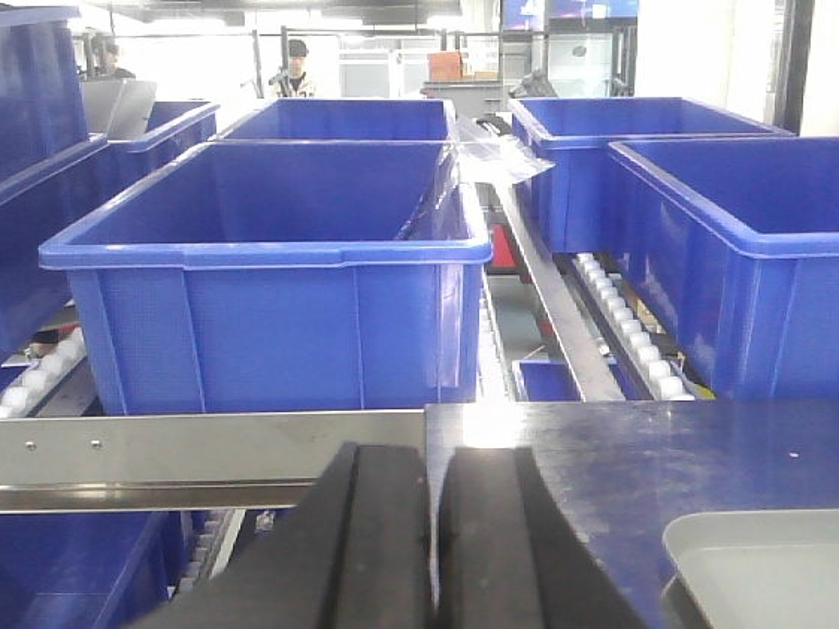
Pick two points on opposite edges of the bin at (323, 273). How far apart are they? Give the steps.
True size: about 31.4 cm
Opposite edges: (71, 279), (481, 270)
Size in pixels = sqrt((481 - 71)^2 + (279 - 270)^2) = 410 px
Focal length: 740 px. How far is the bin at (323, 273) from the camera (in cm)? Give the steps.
Depth = focal length * true size / size in pixels = 740 * 31.4 / 410 = 56.7 cm
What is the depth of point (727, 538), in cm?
39.2
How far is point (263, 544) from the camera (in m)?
0.090
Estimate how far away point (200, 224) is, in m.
0.881
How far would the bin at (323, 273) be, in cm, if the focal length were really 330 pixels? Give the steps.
Depth = focal length * true size / size in pixels = 330 * 31.4 / 410 = 25.3 cm
